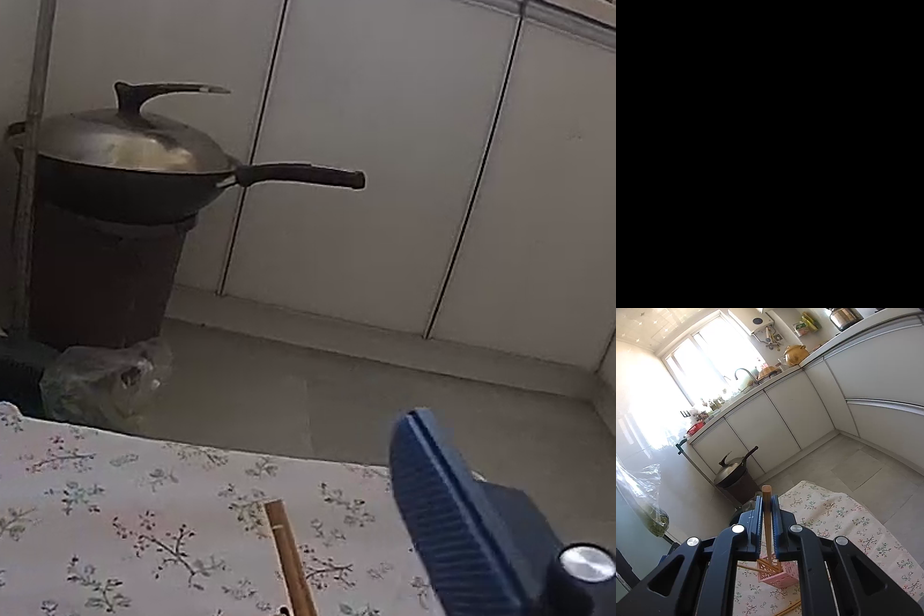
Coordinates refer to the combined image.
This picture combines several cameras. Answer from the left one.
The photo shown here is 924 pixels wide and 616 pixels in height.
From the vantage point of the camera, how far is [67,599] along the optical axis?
0.407 meters

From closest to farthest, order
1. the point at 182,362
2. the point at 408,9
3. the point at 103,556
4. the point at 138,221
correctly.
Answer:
the point at 103,556 → the point at 138,221 → the point at 408,9 → the point at 182,362

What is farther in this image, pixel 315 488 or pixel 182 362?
pixel 182 362

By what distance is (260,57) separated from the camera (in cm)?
112.5

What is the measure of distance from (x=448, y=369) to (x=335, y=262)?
334 millimetres

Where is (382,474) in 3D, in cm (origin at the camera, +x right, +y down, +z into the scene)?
(6.8, 14.6, 61.7)

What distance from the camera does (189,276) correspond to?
4.233 ft

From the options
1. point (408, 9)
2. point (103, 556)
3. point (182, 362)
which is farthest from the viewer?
point (182, 362)

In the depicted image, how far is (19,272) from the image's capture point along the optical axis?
90.4cm

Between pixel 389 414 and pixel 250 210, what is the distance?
0.438 meters

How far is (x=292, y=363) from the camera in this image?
1.330 metres

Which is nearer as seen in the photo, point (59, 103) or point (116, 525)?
point (116, 525)

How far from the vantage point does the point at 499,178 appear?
1.244 meters

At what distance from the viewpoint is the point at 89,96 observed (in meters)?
1.125

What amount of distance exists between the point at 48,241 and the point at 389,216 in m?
0.596

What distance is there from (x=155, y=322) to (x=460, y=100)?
2.084ft

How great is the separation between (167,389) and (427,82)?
0.672 meters

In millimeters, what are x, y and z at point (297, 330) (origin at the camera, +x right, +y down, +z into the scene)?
(-19, 41, 1358)

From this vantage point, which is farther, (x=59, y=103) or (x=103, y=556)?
(x=59, y=103)

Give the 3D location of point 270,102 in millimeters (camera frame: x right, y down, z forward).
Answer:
(-59, -342, 1160)

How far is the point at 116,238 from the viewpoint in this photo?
94.7 centimetres

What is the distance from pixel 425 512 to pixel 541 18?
3.986ft

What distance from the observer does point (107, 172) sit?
87.2 cm
